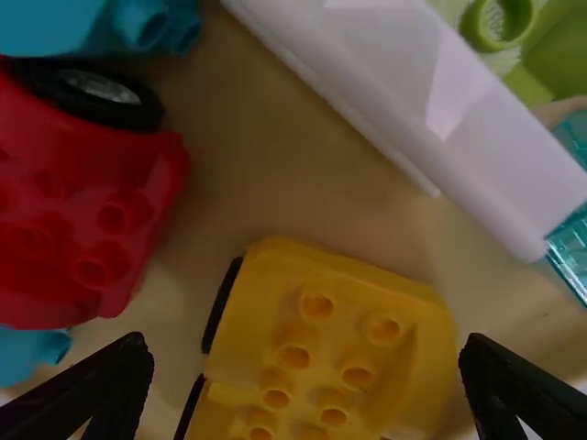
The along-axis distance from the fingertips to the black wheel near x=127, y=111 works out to 1.0 centimeters.
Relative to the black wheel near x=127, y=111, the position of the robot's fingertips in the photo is lower.
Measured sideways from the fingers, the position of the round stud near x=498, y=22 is 3.3 centimeters right.
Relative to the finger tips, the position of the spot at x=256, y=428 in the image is lower.
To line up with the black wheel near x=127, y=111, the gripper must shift left.
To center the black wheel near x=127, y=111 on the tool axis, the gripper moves 3.8 centimeters left and 6.1 centimeters up.
